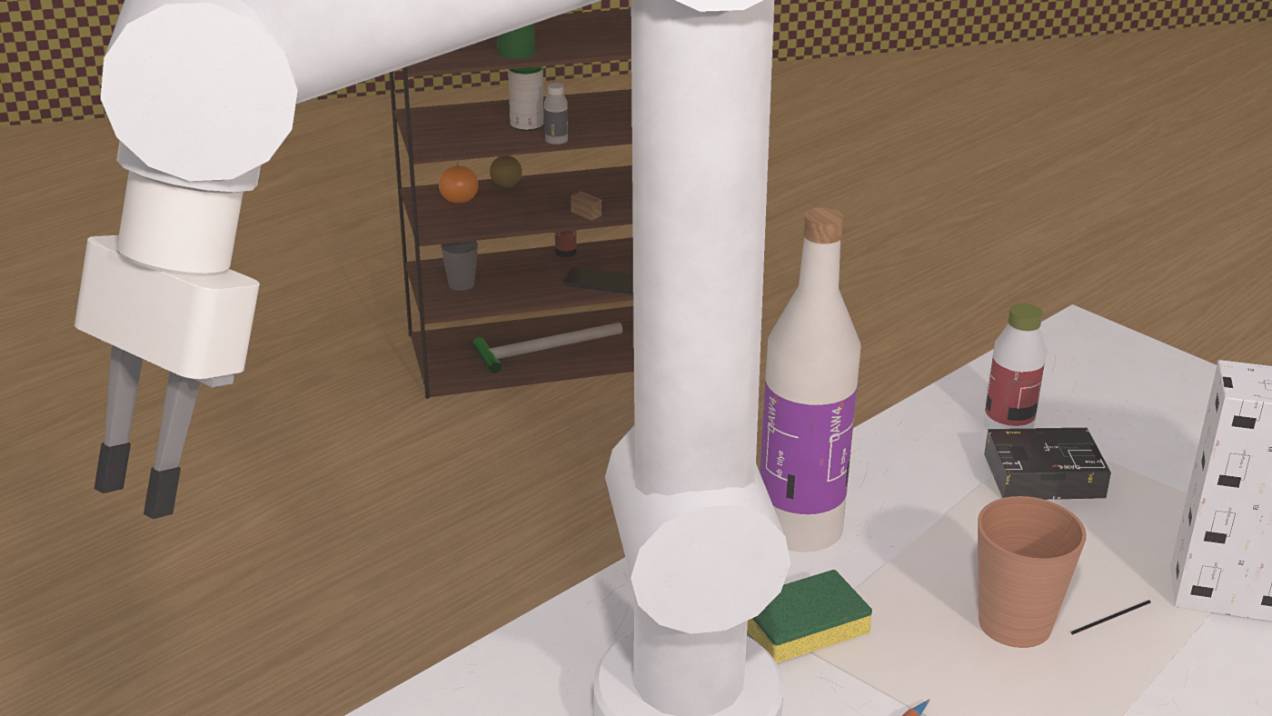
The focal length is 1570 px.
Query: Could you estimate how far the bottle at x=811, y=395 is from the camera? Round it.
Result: Around 1.3 meters.
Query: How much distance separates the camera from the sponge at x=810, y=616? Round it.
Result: Around 1.2 meters.
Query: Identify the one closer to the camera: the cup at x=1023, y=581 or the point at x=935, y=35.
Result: The cup at x=1023, y=581.
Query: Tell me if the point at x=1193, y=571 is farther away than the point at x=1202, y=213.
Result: Nope.
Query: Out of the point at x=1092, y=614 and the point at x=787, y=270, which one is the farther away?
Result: The point at x=787, y=270.
